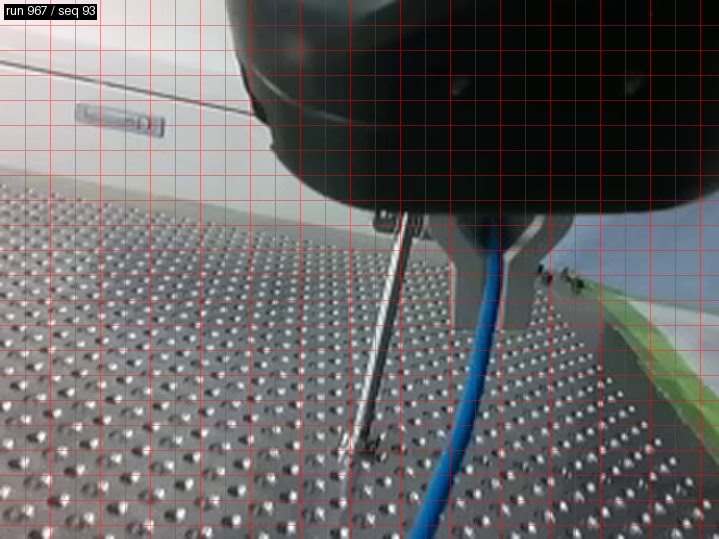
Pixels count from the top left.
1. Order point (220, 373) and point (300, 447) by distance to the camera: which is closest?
point (300, 447)
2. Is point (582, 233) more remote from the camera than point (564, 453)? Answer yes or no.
yes
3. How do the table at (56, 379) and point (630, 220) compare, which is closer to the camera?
table at (56, 379)
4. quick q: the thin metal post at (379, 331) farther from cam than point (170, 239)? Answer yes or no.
no
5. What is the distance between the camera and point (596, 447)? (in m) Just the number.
0.413
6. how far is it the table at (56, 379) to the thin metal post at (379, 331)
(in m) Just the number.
0.151
